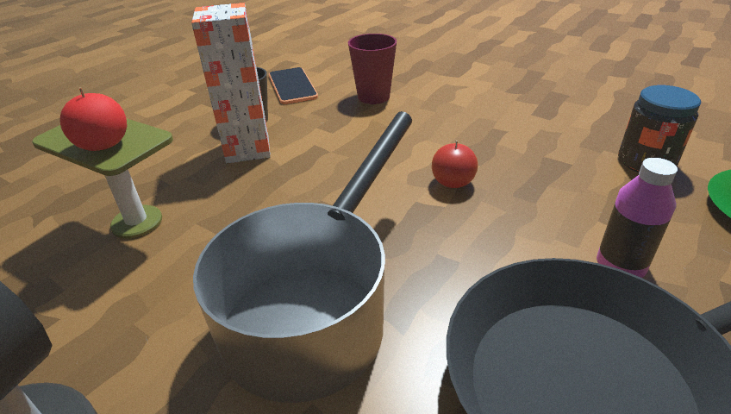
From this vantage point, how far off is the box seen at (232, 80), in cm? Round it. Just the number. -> 68
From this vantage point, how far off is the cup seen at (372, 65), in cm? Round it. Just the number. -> 84
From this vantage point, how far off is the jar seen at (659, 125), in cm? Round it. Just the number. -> 64
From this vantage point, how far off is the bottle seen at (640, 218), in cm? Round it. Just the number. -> 49
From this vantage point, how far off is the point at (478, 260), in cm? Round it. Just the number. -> 57
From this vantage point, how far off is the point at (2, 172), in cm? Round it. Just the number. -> 75
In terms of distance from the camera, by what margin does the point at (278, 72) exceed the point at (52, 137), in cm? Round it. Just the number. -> 43
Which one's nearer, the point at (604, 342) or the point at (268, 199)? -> point at (604, 342)
